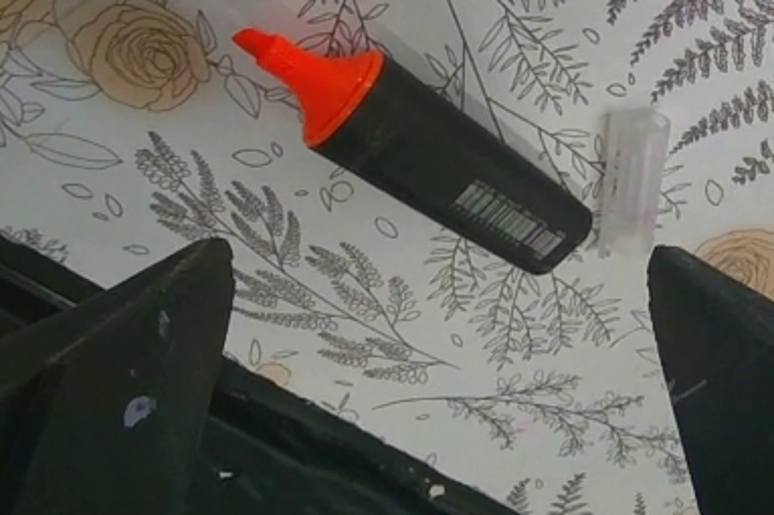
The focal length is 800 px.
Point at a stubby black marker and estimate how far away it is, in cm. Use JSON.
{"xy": [372, 118], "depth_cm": 17.1}
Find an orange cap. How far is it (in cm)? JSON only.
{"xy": [328, 85], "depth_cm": 16.9}
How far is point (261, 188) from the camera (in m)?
0.196
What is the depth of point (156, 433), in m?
0.111
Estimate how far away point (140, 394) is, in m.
0.106
